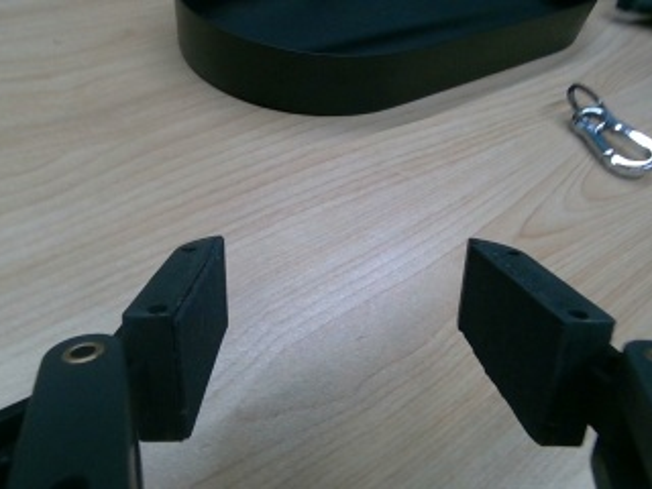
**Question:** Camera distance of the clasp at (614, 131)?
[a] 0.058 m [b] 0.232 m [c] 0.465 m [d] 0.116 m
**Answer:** [b] 0.232 m

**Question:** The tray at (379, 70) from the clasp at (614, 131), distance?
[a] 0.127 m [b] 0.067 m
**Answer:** [a] 0.127 m

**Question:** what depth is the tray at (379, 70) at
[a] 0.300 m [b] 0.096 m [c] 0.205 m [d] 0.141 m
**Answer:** [c] 0.205 m

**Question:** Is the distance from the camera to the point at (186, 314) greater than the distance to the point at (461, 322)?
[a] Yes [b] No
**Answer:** [b] No

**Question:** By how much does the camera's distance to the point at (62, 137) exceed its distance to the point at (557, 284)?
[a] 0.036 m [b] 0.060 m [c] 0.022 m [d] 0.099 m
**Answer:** [d] 0.099 m

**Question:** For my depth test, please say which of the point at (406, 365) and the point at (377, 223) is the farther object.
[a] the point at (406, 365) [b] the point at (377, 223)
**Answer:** [b] the point at (377, 223)

